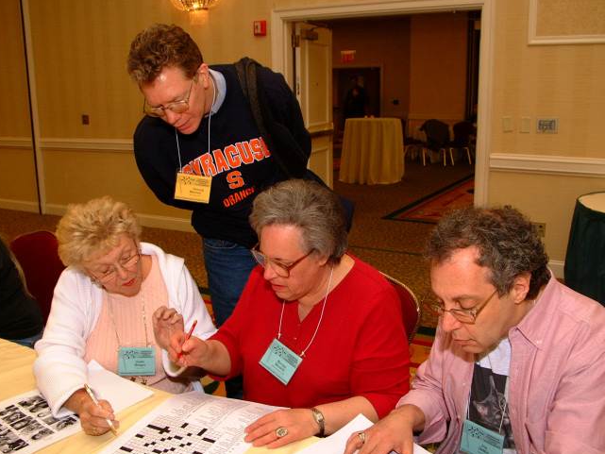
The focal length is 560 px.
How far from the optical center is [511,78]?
423 cm

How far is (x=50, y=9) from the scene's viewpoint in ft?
20.4

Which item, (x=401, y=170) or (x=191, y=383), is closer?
(x=191, y=383)

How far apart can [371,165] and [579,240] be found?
493cm

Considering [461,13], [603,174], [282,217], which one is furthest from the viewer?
[461,13]

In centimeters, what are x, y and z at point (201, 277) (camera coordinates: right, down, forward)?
(-81, 41, 452)

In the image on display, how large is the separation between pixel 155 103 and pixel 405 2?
10.8ft

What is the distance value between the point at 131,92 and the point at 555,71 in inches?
160

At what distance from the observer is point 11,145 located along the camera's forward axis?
22.9ft

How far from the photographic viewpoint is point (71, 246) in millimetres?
1705

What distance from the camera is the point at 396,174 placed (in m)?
8.71

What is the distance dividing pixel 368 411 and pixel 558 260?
3.44 metres

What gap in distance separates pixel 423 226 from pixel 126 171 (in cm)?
324

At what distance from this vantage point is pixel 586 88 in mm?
4028

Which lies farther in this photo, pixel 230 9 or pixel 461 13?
pixel 461 13

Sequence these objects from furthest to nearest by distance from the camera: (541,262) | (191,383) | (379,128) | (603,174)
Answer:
(379,128), (603,174), (191,383), (541,262)

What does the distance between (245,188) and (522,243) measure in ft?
3.76

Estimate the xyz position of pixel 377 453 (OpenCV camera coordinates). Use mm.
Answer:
(158, 481, 1201)

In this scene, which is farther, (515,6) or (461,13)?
(461,13)

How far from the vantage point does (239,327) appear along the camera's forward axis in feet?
5.77

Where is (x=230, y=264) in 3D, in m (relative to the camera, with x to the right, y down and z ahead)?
(-0.28, 0.15, 2.18)

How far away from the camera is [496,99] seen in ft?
14.1

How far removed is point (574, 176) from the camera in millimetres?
4189
